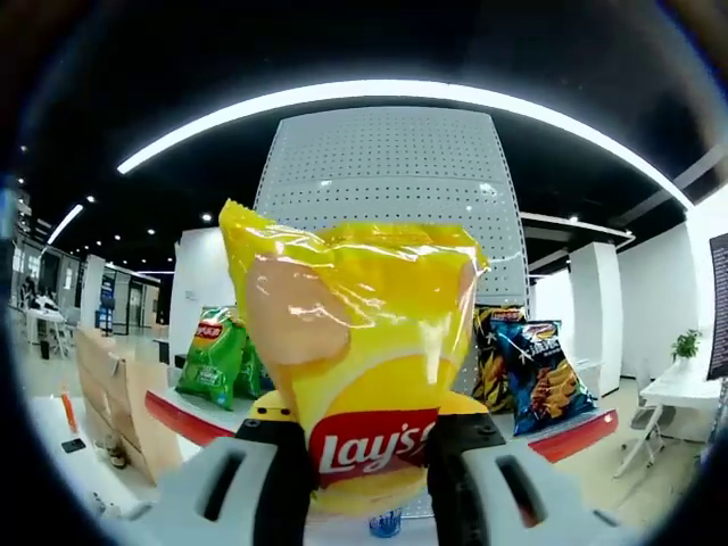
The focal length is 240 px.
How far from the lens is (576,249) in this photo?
324.9 centimetres

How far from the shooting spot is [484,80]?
0.917m

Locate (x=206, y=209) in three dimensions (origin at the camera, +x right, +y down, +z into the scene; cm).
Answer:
(-226.9, -85.4, 255.5)

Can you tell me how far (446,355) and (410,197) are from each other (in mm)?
535

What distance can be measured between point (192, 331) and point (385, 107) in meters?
3.152

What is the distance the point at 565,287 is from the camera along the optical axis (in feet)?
11.298

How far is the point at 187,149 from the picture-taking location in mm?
1567

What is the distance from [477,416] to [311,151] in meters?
0.712

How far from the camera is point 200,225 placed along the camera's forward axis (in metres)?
2.780

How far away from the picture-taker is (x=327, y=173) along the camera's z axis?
58.9 centimetres

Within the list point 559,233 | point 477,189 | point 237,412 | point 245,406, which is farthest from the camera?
point 559,233

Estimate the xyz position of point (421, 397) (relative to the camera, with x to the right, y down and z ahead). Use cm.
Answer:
(1.3, 3.5, 6.1)

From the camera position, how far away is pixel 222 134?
5.115 ft

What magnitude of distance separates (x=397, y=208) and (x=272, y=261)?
20.37 inches

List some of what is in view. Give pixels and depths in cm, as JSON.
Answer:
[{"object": "yellow chip bag", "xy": [355, 364], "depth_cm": 5.7}]

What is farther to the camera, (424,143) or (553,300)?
(553,300)

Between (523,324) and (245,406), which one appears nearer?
(245,406)

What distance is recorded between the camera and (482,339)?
0.373 metres
